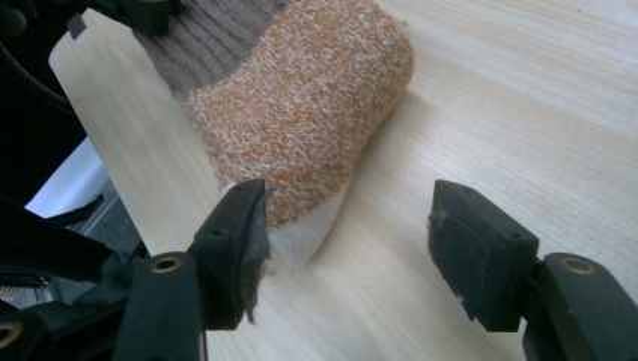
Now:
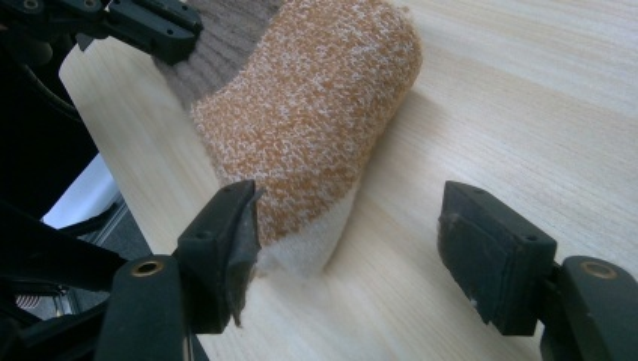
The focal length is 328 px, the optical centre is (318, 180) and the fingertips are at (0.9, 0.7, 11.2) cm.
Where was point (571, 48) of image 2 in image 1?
[542, 57]
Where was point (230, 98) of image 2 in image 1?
[233, 90]
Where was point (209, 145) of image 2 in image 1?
[212, 134]
